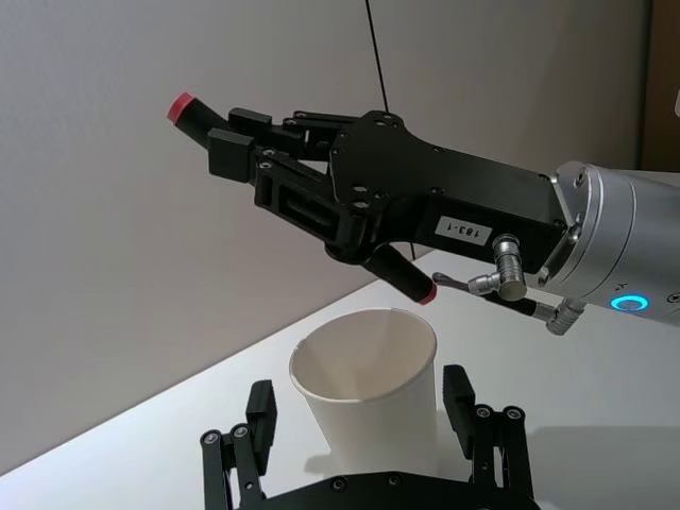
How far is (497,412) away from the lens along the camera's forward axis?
0.510 feet

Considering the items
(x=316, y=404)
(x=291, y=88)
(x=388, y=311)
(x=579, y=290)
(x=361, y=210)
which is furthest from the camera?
(x=291, y=88)

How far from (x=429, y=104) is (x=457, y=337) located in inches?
12.00

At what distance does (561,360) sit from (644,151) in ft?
2.098

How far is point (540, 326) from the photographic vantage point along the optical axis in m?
0.412

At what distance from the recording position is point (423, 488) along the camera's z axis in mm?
117

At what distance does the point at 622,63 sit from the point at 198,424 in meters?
0.866

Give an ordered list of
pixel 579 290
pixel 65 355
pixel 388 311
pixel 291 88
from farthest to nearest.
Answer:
pixel 291 88 → pixel 65 355 → pixel 388 311 → pixel 579 290

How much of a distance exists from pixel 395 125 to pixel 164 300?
1.080 ft

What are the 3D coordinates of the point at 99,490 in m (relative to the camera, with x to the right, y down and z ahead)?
(-0.198, 0.198, 0.339)

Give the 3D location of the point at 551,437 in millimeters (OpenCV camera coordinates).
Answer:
(151, 136, 299)

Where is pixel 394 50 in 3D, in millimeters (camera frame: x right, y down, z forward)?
(64, -238, 501)

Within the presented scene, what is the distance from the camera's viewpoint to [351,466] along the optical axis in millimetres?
248

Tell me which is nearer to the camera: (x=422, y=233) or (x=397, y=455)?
(x=422, y=233)

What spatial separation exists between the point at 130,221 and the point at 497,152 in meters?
0.514

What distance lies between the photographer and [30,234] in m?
0.351

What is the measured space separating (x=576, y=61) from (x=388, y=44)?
37.2cm

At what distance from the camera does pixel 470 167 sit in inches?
6.90

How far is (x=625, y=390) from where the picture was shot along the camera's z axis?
12.70 inches

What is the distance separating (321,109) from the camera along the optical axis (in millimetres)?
470

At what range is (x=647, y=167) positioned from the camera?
0.798 metres

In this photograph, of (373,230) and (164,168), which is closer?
(373,230)

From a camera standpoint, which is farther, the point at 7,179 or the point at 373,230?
the point at 7,179
